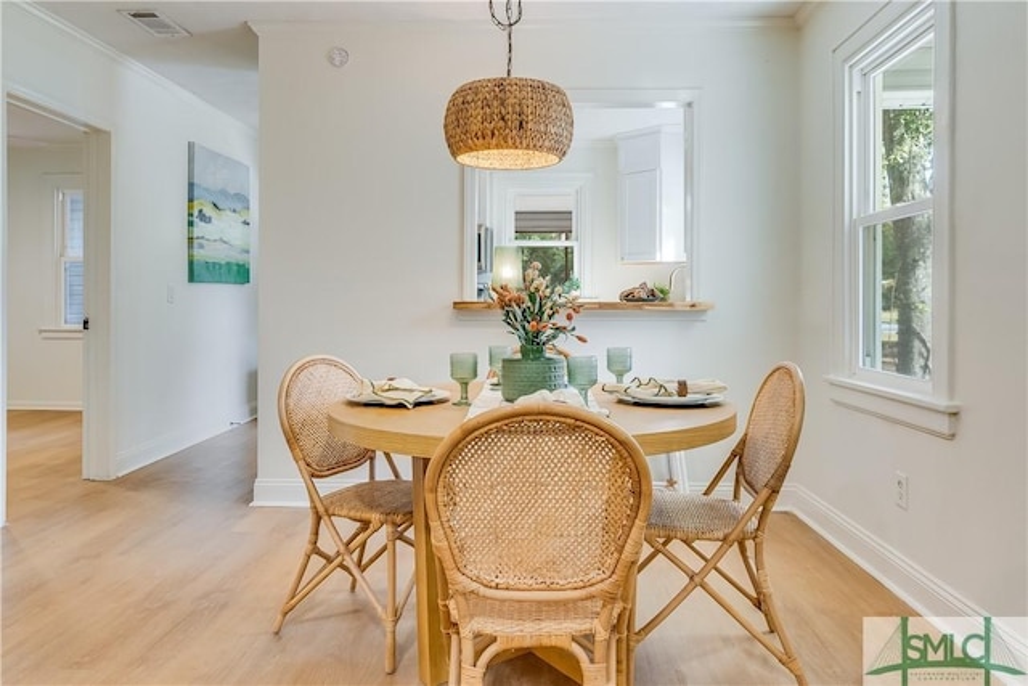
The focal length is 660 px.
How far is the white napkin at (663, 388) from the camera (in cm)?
192.7
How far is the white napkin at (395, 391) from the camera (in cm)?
190.0
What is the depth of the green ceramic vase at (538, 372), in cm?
179.8
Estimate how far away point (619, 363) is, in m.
2.092
